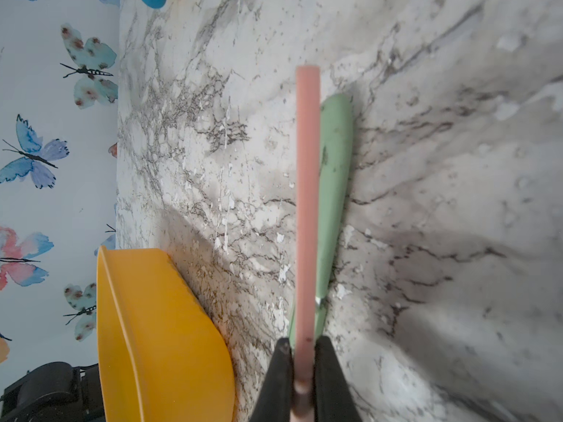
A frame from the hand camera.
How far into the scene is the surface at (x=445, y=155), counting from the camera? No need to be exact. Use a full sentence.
The estimated depth of the surface at (x=445, y=155) from the camera is 0.08 m.
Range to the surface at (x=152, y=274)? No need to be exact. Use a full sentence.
The distance from the camera to the surface at (x=152, y=274) comes out to 0.25 m.
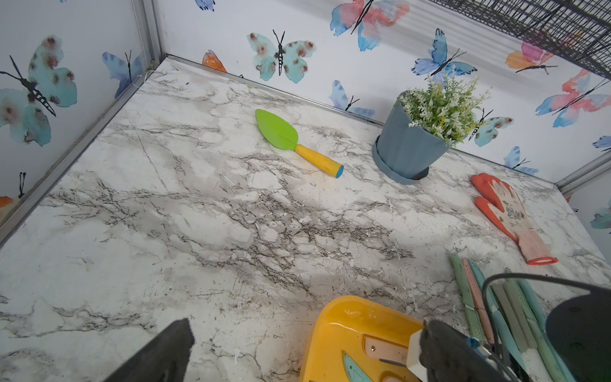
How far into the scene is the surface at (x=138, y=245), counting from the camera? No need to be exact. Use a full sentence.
The estimated depth of the surface at (x=138, y=245) from the camera is 0.30 m.
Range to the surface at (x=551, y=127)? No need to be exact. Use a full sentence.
The distance from the camera to the surface at (x=551, y=127) comes out to 0.62 m.
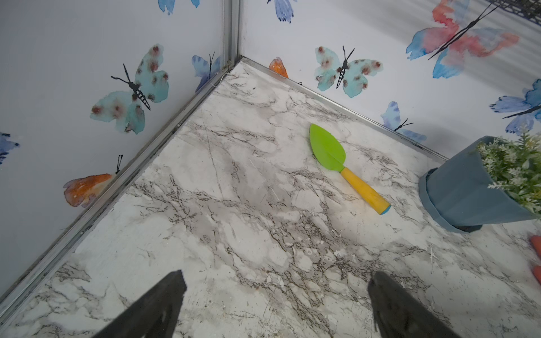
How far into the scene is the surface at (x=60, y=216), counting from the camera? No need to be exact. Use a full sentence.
The estimated depth of the surface at (x=60, y=216) from the camera is 0.27 m.
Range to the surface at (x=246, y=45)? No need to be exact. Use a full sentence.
The distance from the camera to the surface at (x=246, y=45) comes out to 0.48 m.
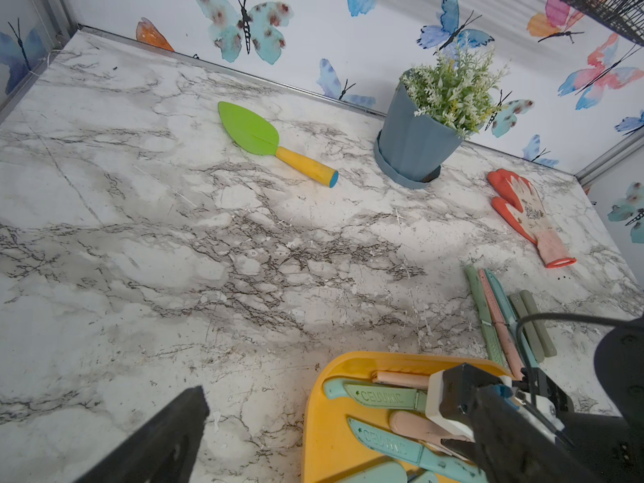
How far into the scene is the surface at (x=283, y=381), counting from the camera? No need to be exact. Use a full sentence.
The estimated depth of the surface at (x=283, y=381) from the camera is 0.28 m.
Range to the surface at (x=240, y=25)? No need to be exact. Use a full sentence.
The distance from the camera to the surface at (x=240, y=25) comes out to 0.48 m.
